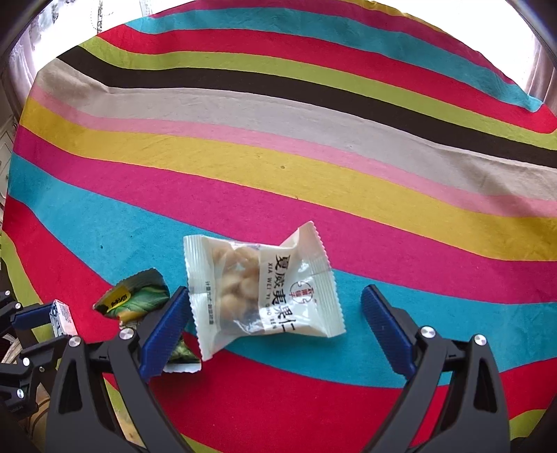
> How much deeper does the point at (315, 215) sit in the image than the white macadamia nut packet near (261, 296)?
around 4 centimetres
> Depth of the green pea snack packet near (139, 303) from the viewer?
around 9 centimetres
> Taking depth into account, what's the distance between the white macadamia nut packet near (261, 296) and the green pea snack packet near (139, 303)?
around 6 centimetres
